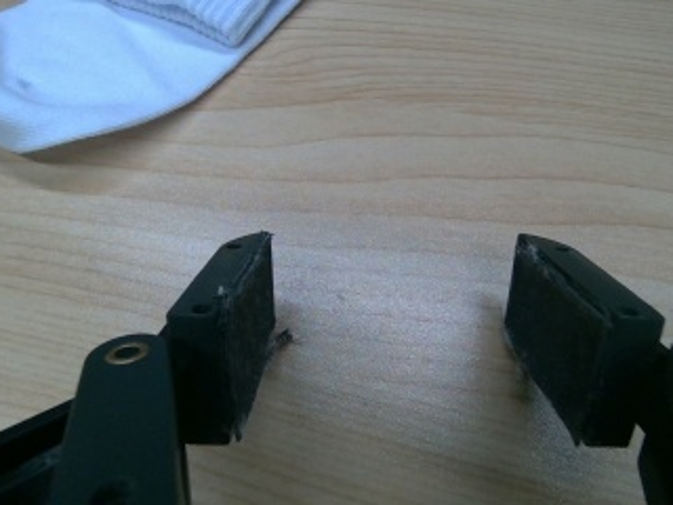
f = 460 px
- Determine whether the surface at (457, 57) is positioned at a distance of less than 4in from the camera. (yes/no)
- no
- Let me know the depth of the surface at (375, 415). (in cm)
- 9.6cm
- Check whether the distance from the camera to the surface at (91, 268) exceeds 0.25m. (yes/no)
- no
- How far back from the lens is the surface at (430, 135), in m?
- 0.134m
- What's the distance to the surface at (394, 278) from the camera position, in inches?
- 4.4in
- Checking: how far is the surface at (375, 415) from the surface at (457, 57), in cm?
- 11.8cm
